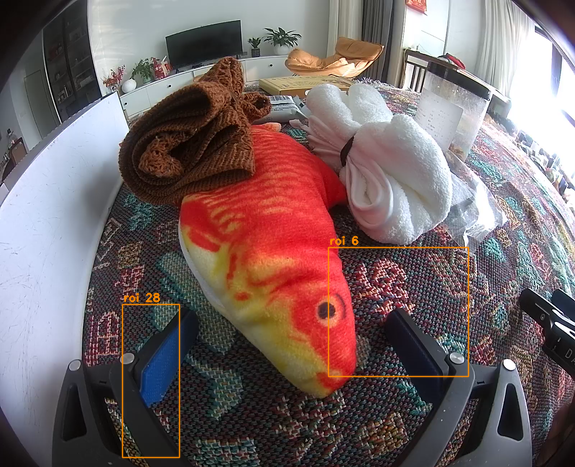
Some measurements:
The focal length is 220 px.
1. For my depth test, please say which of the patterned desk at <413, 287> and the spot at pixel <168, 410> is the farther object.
The patterned desk at <413, 287>.
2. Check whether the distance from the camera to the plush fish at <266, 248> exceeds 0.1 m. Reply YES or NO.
NO
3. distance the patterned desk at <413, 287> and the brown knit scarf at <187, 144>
Around 0.157 m.
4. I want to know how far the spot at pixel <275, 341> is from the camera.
Maybe 0.075 m.
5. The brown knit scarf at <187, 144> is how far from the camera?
0.104 m or so.
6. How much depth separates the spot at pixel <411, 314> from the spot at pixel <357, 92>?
The spot at pixel <357, 92> is farther by 0.041 m.
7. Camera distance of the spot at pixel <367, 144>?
0.122 m from the camera.
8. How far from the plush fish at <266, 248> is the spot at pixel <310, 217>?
Best guess: 0.026 m.
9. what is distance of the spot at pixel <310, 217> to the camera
The depth is 0.099 m.
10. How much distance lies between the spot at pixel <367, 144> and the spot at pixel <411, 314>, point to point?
It comes to 0.105 m.
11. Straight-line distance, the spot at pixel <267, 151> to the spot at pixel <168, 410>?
They're about 0.150 m apart.
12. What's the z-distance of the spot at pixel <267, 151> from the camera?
I'd estimate 0.115 m.
